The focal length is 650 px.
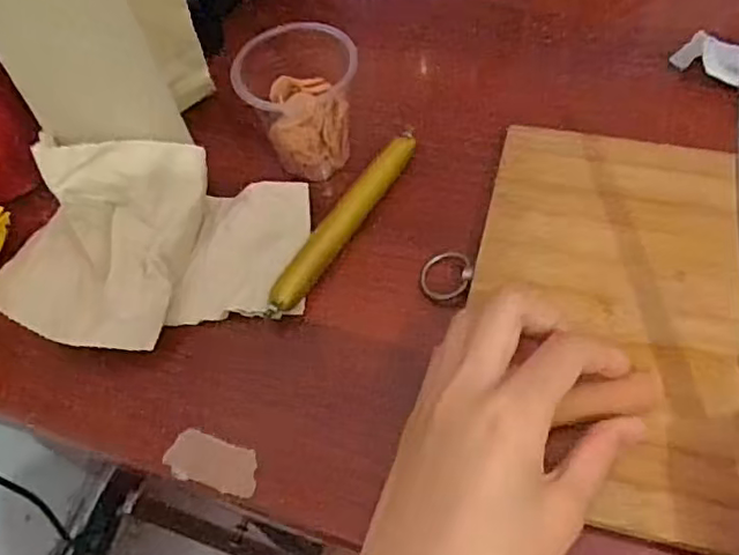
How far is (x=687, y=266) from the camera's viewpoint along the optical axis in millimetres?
312

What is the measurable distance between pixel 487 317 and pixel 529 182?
13.1 centimetres

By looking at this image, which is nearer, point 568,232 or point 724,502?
point 724,502

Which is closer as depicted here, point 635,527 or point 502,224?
point 635,527

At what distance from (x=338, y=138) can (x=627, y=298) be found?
0.569ft

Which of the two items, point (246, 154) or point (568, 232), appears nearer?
point (568, 232)

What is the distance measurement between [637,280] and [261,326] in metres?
0.187

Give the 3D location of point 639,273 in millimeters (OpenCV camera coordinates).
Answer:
(130, -2, 314)

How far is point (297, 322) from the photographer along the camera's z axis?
33.2 cm

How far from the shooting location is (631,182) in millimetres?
345

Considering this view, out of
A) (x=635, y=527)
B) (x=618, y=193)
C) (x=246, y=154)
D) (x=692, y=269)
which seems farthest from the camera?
(x=246, y=154)

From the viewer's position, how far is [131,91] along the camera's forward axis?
0.325 metres

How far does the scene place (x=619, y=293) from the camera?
0.310 m

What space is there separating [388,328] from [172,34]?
0.636ft

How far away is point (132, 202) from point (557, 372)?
22.8 cm

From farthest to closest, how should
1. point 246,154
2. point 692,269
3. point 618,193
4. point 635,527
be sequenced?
point 246,154, point 618,193, point 692,269, point 635,527

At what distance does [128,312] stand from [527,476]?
20.2cm

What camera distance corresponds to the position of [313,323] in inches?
13.05

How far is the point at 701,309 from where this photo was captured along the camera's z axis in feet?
0.982

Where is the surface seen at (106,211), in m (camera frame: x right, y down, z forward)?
(-0.135, -0.034, 0.335)

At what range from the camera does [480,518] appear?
0.215 m

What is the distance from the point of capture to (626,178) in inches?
13.66

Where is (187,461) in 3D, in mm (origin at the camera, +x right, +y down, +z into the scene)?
(-83, 84, 297)
